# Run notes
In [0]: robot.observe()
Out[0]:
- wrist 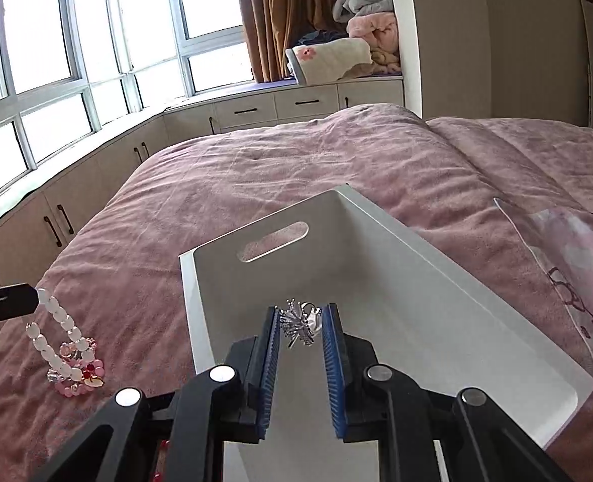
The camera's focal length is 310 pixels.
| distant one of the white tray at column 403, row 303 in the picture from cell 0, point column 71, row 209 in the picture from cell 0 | Point column 71, row 209 in the picture from cell 0. |
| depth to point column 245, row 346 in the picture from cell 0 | 3.8in. |
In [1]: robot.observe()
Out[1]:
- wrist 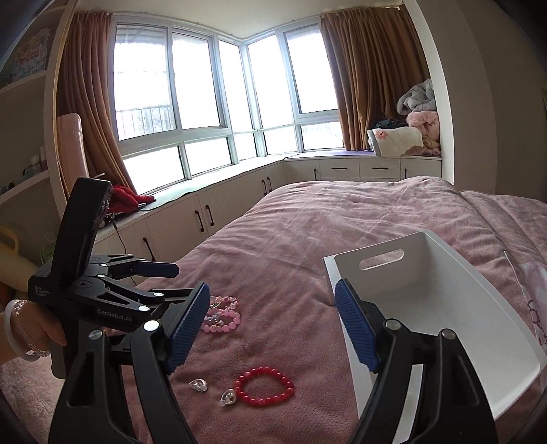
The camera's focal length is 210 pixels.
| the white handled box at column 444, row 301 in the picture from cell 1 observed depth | 8.4in. |
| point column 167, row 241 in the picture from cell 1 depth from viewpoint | 37.7in. |
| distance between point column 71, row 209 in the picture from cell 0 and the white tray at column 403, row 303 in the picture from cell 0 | 48.4in. |
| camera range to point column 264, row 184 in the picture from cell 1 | 65.6in. |
